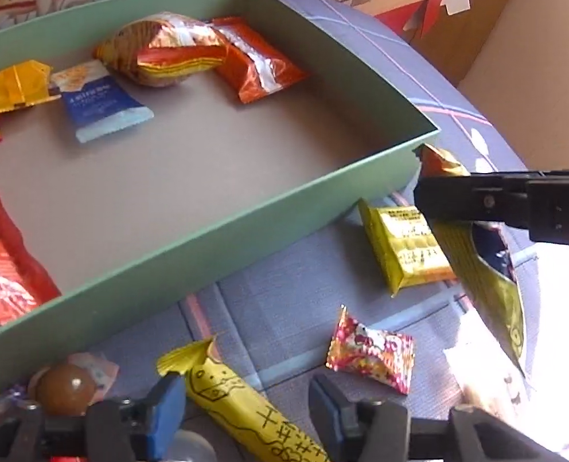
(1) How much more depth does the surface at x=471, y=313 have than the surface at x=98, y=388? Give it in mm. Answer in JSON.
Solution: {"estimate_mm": 88}
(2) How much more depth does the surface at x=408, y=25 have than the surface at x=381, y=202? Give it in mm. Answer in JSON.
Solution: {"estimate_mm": 406}
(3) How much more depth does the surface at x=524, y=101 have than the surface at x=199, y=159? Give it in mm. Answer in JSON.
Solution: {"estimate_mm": 922}
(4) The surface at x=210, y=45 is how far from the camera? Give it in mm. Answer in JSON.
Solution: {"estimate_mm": 290}
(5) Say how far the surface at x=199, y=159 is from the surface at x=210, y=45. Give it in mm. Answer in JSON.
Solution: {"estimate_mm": 90}
